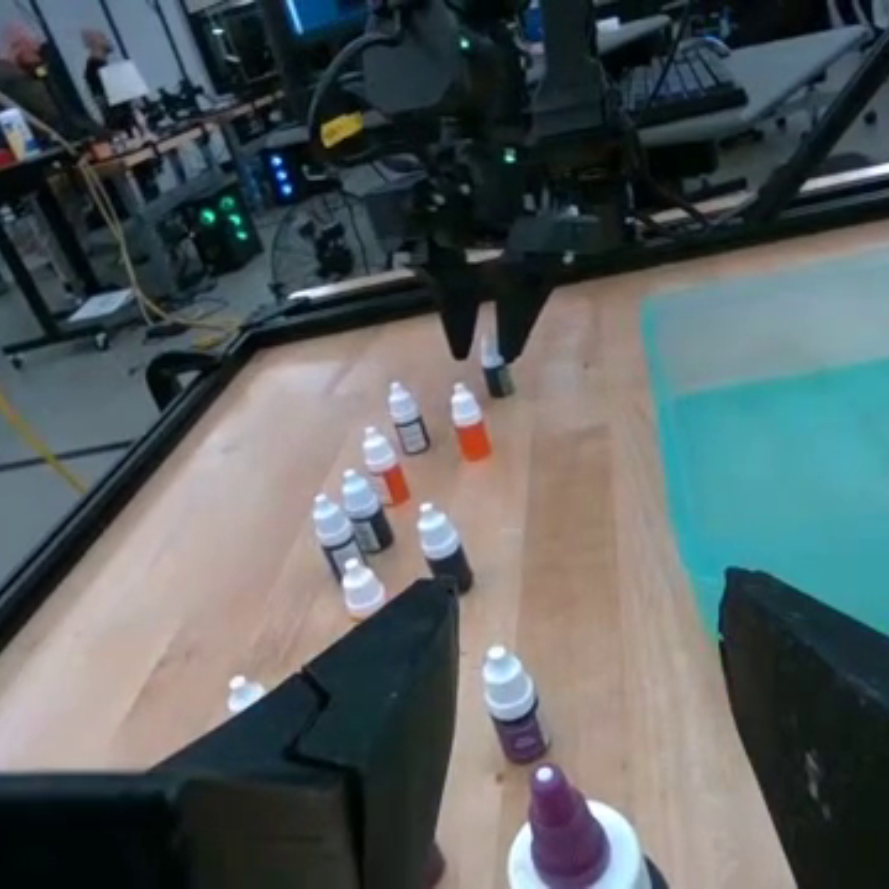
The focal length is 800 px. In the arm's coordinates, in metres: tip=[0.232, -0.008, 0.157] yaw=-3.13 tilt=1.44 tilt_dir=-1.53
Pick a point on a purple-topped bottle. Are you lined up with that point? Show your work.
Purple-topped bottle: at (564, 828)
Going straight down, the gripper lands: below the picture
Gap right in the picture: about -0.013 m
Gap up in the picture: about 0.009 m
Picture right, in the arm's axes = (cos(yaw), sin(yaw)) = (cos(-3.13), sin(-3.13)) = (-1.000, -0.012)
Picture up, in the arm's axes = (-sin(yaw), cos(yaw)) = (0.012, -1.000)
Move = gap right * picture right + gap up * picture up = -0.013 * (-1.000, -0.012) + 0.009 * (0.012, -1.000) = (0.013, -0.009) m
Target = tip + move = (0.232, -0.008) + (0.013, -0.009) = (0.245, -0.017) m
Distance to move = sqrt(0.013^2 + (-0.009)^2) = 0.016 m
Lined up (within 0.02 m)? 0.016 < 0.02, so yes
